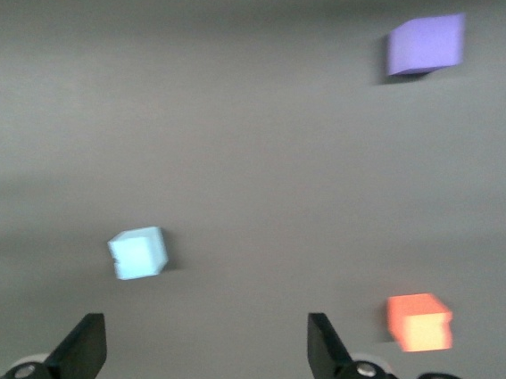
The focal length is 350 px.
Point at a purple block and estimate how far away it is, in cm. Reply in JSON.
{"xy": [426, 45], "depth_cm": 43.4}
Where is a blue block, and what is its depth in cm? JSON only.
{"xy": [137, 251], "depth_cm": 51.8}
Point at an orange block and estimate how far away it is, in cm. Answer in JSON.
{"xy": [419, 318], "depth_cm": 51.8}
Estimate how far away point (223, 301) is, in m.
0.595
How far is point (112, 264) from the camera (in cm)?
59.3
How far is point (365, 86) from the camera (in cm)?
50.4
